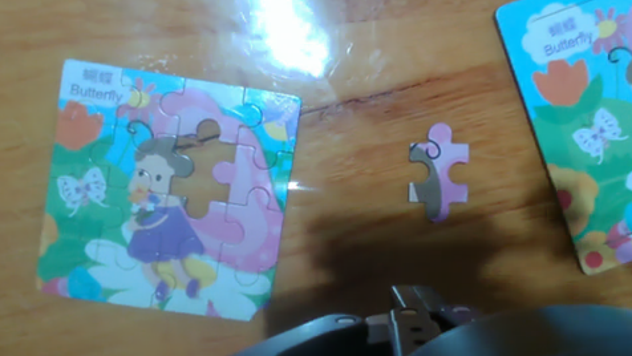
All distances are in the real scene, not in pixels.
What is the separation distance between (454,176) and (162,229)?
155mm

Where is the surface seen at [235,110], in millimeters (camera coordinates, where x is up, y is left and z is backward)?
(35, 41, -308)

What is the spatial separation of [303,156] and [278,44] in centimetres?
5.9

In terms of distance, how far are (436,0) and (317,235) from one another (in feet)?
0.448

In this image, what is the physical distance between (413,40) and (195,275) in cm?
16.6

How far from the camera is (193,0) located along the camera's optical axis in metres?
0.304

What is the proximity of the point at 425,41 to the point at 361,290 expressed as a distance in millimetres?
134

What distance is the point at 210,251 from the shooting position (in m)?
0.313

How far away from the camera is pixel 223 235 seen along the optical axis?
313 mm

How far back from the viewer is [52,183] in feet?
1.008

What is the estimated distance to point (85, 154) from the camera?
0.306 meters

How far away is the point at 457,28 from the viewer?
1.018 ft

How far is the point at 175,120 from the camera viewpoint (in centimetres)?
30.7

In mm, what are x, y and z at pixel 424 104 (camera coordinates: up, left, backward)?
(39, -57, -313)

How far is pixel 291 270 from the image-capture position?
1.041 feet

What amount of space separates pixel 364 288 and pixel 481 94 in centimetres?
11.9

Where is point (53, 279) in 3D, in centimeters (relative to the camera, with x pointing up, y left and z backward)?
(-5.3, 13.6, -31.3)

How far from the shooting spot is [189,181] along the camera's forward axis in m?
0.310
